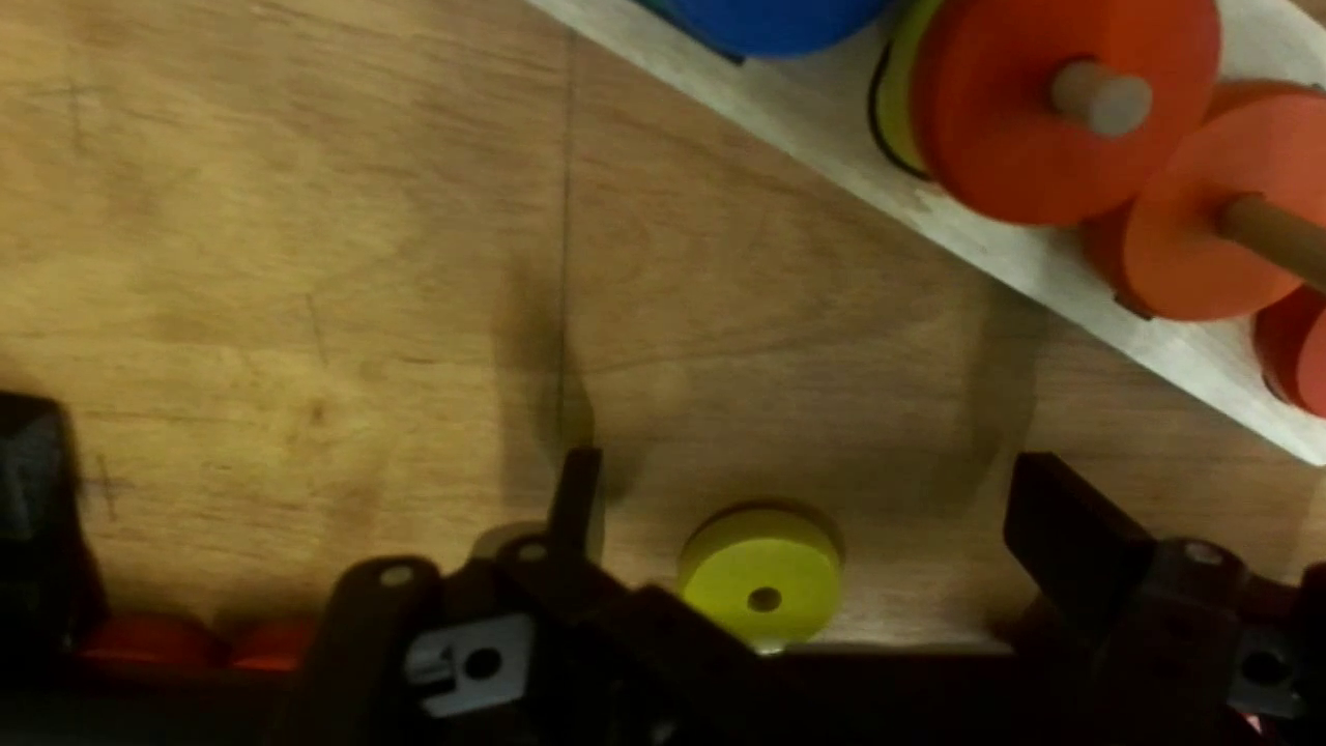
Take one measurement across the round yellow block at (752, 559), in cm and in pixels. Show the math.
True size ≈ 3.8 cm
Endpoints: (701, 525), (835, 614)
Size in pixels = √((835 - 701)² + (614 - 525)²) = 161 px
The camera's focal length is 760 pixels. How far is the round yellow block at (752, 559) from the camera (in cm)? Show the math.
Depth = focal length × true size / size in pixels = 760 × 3.8 / 161 = 17.9 cm
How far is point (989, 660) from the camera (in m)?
0.10
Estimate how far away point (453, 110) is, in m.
0.13
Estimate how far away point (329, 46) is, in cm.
12.3
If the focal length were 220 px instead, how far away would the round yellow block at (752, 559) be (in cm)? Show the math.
Depth = focal length × true size / size in pixels = 220 × 3.8 / 161 = 5.2 cm
